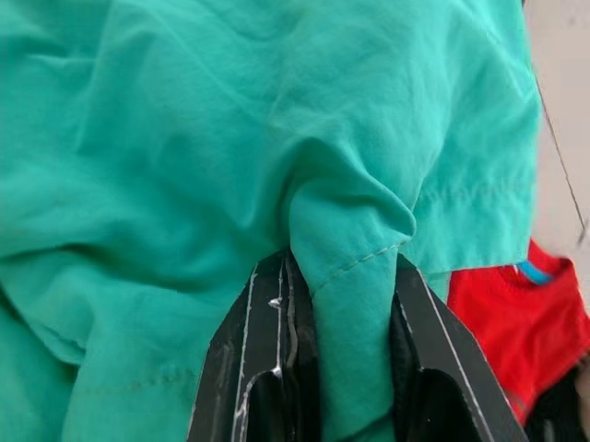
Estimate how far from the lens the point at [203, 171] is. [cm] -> approximately 9.2 cm
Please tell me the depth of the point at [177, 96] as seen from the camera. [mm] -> approximately 90 mm
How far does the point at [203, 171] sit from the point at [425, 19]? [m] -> approximately 0.063 m
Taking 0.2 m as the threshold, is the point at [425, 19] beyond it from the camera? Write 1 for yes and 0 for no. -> 0
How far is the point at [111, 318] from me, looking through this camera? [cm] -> approximately 9.0 cm
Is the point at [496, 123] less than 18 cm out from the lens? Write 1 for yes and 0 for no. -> 1
